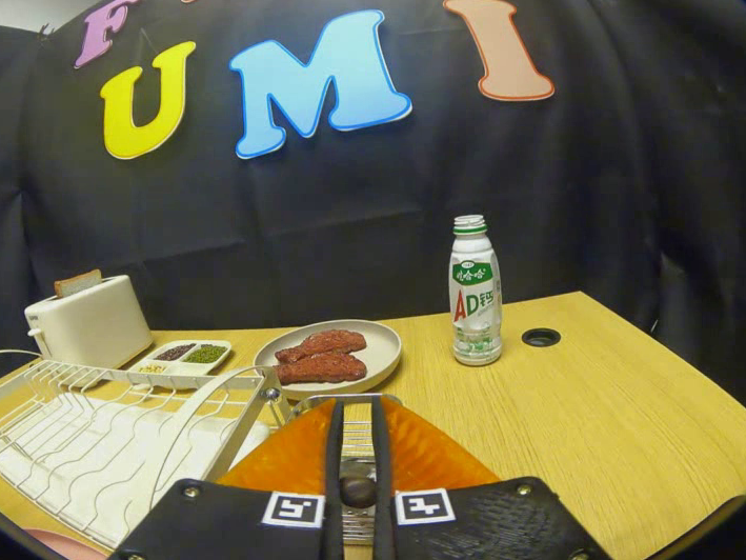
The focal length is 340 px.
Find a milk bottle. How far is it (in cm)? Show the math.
Pixel: (474, 295)
Edges: (448, 292), (501, 288)
Apparent span = √((501 − 448)² + (292 − 288)²) = 53 px
Physical span ≈ 5.6 cm
Distance = focal length × physical span / apparent span = 340 × 5.6 / 53 = 35.9 cm
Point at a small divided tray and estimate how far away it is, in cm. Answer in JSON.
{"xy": [186, 359], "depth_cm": 46.2}
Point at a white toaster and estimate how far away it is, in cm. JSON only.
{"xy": [89, 323], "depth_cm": 41.1}
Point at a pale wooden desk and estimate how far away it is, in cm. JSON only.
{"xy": [623, 421], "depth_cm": 19.9}
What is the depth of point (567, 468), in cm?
17.3
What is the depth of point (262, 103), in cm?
55.3
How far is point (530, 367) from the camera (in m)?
0.329
